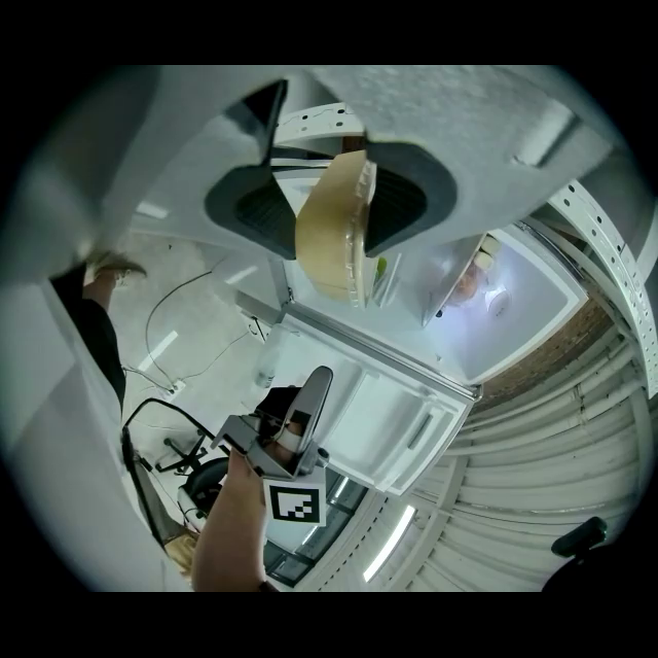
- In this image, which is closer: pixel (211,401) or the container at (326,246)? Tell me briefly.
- That would be the container at (326,246).
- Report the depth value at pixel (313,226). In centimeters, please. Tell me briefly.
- 8.8 centimetres.
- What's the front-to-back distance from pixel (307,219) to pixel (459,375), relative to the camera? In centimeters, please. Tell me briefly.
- My estimate is 36.5 centimetres.
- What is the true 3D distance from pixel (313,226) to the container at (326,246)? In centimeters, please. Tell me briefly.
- 1.6 centimetres
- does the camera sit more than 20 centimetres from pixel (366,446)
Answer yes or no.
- Yes
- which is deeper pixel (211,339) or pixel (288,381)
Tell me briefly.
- Pixel (211,339), it's more distant.
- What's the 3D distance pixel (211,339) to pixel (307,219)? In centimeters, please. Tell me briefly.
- It's about 134.8 centimetres.
